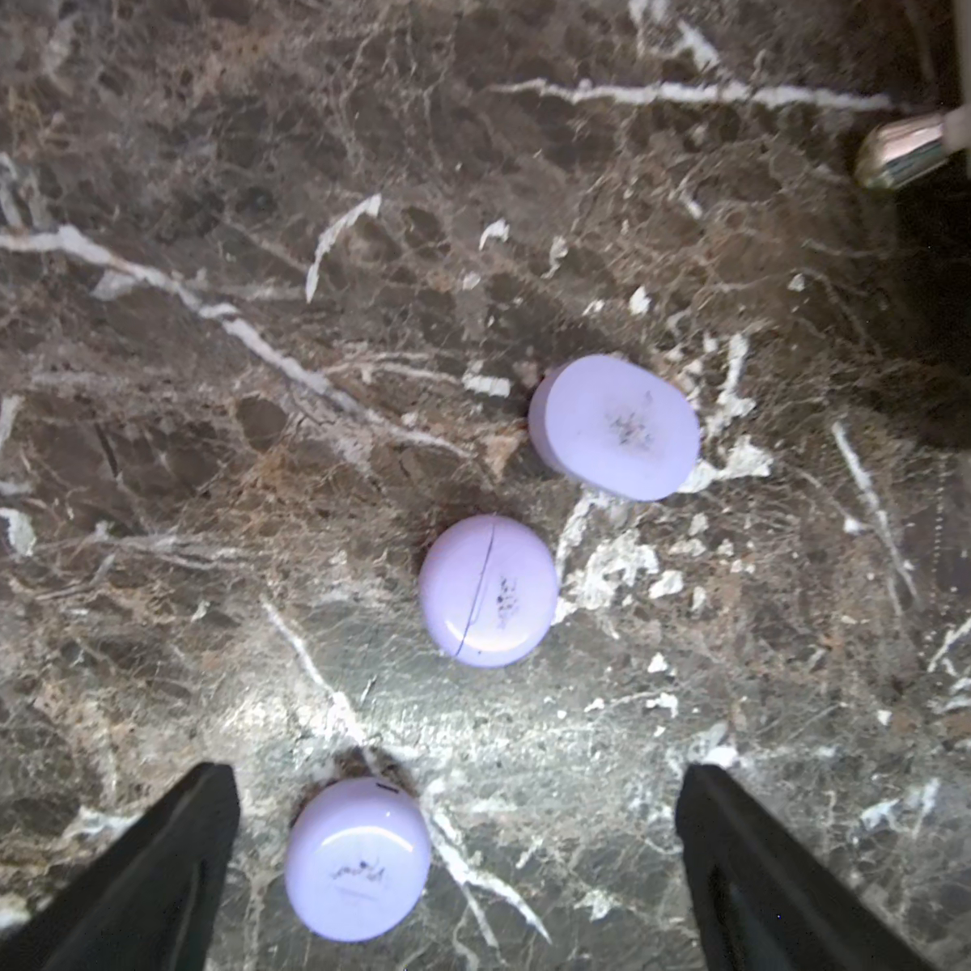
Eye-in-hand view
1. What's the depth to the table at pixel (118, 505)?
(1) 39 millimeters (2) 83 millimeters (3) 178 millimeters
(3) 178 millimeters
2. Judging by the image, how wide do you think the cases is?
(1) 49 millimeters (2) 89 millimeters
(1) 49 millimeters
